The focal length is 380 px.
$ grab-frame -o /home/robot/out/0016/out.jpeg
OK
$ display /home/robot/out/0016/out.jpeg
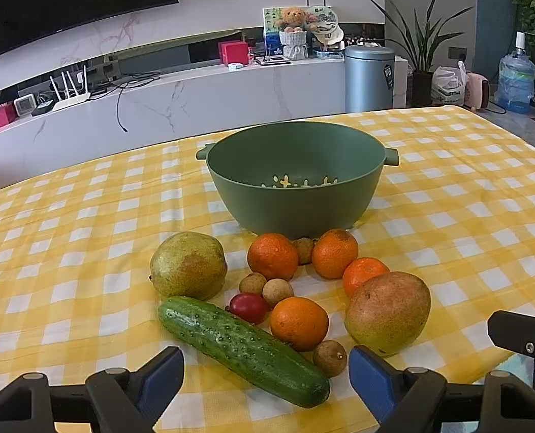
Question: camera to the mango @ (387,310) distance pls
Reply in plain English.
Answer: About 24.2 cm.

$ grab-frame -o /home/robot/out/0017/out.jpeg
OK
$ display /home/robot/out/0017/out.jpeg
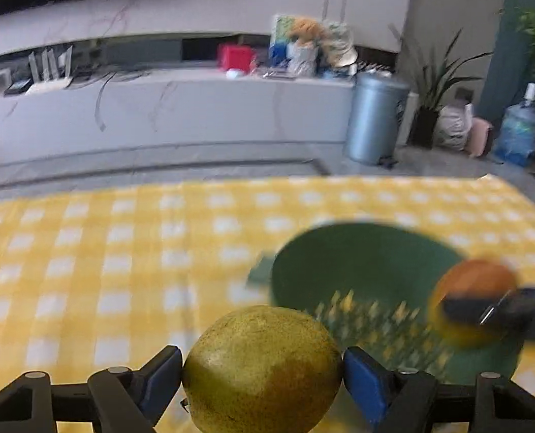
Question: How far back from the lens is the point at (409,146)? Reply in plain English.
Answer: Roughly 199.9 cm from the viewpoint.

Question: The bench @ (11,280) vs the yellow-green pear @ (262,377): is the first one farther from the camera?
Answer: yep

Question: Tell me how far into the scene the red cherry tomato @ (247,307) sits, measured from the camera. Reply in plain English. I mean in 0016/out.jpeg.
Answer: Estimated at 30.2 cm.

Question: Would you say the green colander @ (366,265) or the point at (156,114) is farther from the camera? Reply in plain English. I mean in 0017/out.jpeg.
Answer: The point at (156,114) is deeper.

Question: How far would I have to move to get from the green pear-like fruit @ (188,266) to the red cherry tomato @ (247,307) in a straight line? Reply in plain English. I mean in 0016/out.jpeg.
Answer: Just about 5.9 cm.

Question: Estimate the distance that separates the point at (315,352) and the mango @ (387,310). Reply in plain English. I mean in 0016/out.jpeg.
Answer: approx 6.1 cm

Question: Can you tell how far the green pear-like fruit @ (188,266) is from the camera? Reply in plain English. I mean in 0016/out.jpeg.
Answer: Around 30.8 cm.

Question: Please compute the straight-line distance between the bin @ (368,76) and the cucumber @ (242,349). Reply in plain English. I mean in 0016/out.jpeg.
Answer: ~169.5 cm

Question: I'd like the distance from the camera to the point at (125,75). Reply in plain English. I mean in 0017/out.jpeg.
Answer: The camera is 151.4 cm from the point at (125,75).

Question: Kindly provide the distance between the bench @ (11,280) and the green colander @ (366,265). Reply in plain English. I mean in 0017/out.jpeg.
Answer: Best guess: 35.9 cm.

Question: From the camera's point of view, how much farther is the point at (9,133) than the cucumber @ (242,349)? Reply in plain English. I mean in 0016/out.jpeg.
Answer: 128.1 cm behind.

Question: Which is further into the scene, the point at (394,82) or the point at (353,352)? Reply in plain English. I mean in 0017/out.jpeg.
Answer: The point at (394,82) is the farther one.

